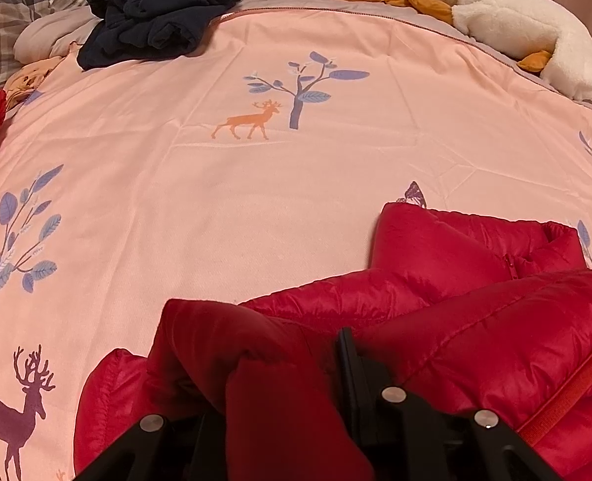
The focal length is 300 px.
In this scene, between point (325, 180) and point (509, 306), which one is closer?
point (509, 306)

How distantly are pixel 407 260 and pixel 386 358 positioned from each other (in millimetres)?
70

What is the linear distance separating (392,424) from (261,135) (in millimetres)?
261

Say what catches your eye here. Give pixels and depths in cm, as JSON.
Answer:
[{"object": "puffy red jacket", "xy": [493, 316], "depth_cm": 11.1}, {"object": "bed", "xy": [221, 198], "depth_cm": 22.4}]

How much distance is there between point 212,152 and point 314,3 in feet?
1.388

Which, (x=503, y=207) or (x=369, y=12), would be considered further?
(x=369, y=12)

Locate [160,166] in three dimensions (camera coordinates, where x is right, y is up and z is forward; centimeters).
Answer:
(-12.0, 6.7, 24.5)

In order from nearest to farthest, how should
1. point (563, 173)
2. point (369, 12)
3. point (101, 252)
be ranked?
point (101, 252), point (563, 173), point (369, 12)

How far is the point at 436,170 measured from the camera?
0.264 m

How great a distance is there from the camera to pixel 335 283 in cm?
15.4

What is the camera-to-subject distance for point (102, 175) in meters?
0.239

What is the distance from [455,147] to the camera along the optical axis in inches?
11.52

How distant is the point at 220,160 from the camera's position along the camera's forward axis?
25.0 cm

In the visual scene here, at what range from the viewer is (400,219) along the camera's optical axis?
0.176 meters

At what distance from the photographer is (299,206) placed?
0.224 meters

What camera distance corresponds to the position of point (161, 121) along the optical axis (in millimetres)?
287

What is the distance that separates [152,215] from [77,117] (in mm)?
256

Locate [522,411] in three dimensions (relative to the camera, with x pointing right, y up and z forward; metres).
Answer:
(0.088, -0.065, 0.080)
